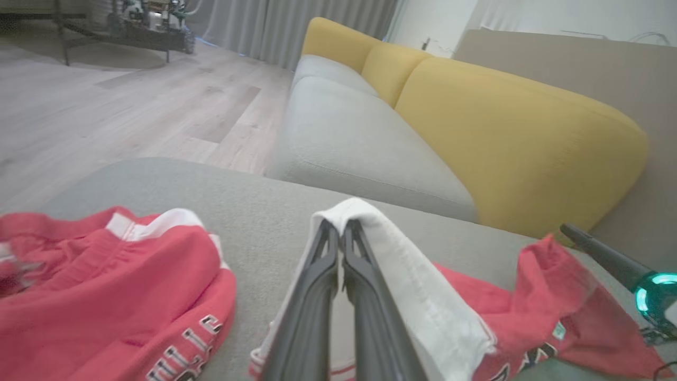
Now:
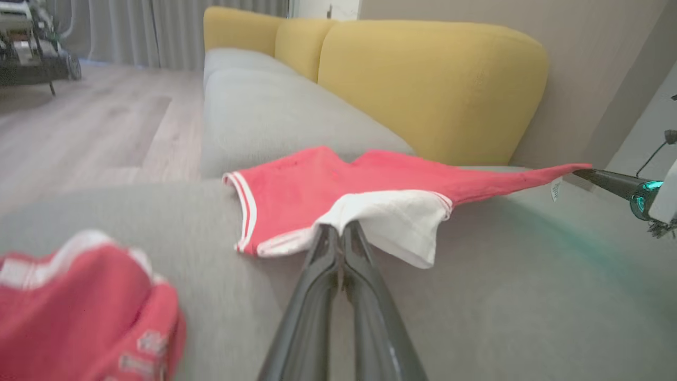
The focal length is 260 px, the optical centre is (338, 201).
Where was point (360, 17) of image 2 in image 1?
[455, 56]
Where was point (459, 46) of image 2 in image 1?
[552, 113]
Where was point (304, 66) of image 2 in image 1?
[387, 91]
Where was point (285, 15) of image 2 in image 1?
[382, 37]
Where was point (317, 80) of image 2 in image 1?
[395, 106]
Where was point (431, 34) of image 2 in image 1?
[526, 93]
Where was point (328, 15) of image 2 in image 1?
[423, 46]
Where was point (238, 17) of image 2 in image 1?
[339, 31]
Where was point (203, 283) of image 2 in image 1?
[256, 280]
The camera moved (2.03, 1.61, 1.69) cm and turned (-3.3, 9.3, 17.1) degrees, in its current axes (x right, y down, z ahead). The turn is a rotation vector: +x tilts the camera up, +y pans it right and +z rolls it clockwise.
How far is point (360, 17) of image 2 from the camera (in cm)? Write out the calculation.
In image 1: (455, 56)
Lens distortion: small
With the camera's turn undone = (455, 56) rotated by (3.3, -9.3, -17.1) degrees = (363, 21)
Shift in y = 21 − 17 = 4 px, too small to triangulate
Depth by eye ≈ 160.4 cm
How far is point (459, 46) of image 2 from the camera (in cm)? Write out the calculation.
In image 1: (552, 113)
Lens distortion: too large to triangulate
Depth by eye ≈ 65.7 cm
